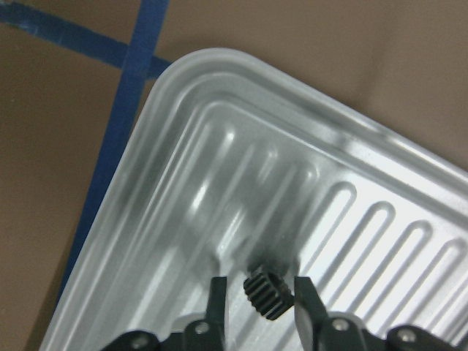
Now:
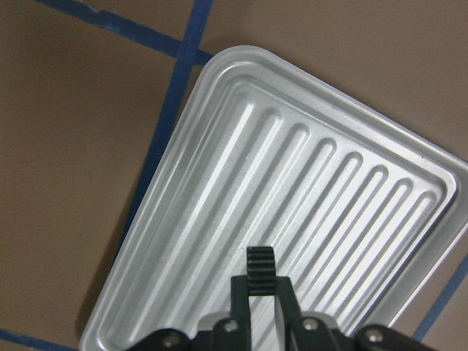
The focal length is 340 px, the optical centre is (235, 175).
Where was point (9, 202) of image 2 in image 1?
out of view
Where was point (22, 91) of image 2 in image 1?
out of view
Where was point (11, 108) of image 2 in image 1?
out of view
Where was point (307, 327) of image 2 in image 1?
on the gripper
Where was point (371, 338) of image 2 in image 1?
on the gripper
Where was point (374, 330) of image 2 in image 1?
on the gripper
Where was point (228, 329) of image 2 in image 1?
on the gripper
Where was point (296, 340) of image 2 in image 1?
on the gripper
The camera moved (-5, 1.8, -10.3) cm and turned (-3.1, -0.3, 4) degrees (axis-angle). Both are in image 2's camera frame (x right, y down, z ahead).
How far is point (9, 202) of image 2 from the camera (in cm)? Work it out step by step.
Match in image 1: out of view, so can't triangulate
Estimated depth ≈ 25.2 cm
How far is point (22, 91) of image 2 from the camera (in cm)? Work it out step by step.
Match in image 1: out of view, so can't triangulate
Estimated depth ≈ 23.1 cm
